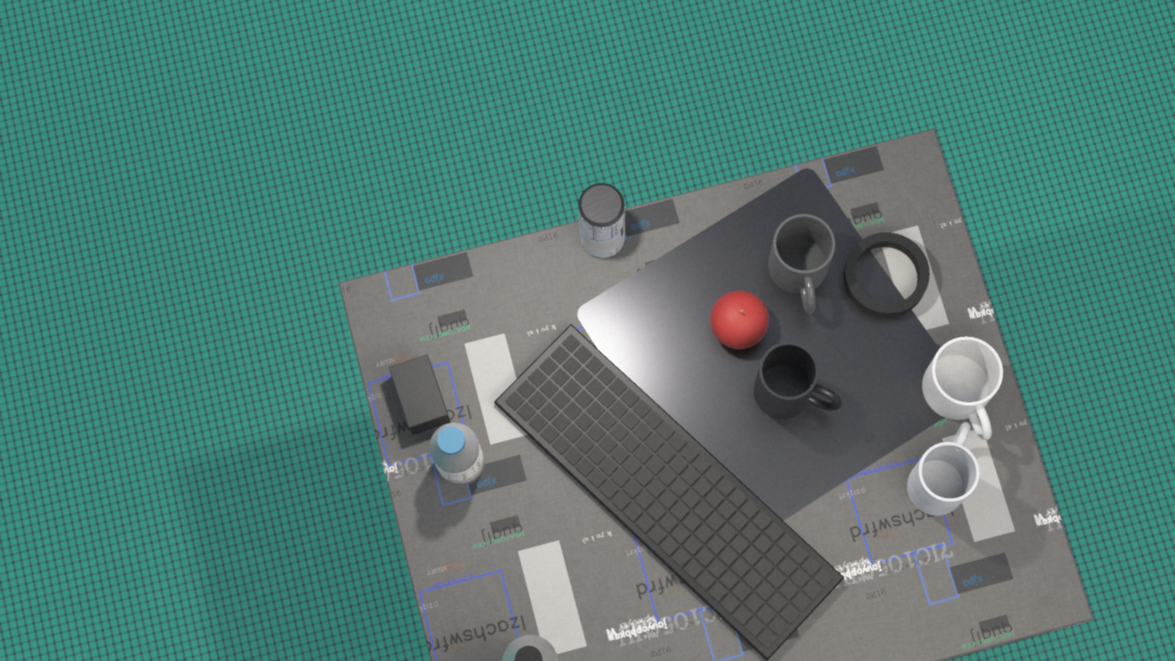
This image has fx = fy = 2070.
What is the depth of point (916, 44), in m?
3.515
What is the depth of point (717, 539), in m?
2.373
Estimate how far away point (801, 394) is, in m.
2.318
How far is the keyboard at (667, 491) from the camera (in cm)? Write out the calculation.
Real size ≈ 43.2 cm
Endpoints: (531, 364), (805, 619)
Size in the image = sqrt((805 - 531)^2 + (619 - 364)^2) = 374 px
Distance from the camera = focal length * real size / size in the image = 2070 * 43.2 / 374 = 239.1 cm
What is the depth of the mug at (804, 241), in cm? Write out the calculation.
Real size ≈ 9.4 cm
Endpoints: (788, 291), (813, 215)
Size in the image = sqrt((813 - 788)^2 + (291 - 215)^2) = 80 px
Distance from the camera = focal length * real size / size in the image = 2070 * 9.4 / 80 = 243.2 cm
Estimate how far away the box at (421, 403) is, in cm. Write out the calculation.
Real size ≈ 8.3 cm
Endpoints: (408, 361), (430, 428)
Size in the image = sqrt((430 - 408)^2 + (428 - 361)^2) = 71 px
Distance from the camera = focal length * real size / size in the image = 2070 * 8.3 / 71 = 242.0 cm
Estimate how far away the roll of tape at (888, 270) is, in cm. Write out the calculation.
Real size ≈ 10.4 cm
Endpoints: (867, 313), (905, 237)
Size in the image = sqrt((905 - 867)^2 + (313 - 237)^2) = 85 px
Distance from the camera = focal length * real size / size in the image = 2070 * 10.4 / 85 = 253.3 cm
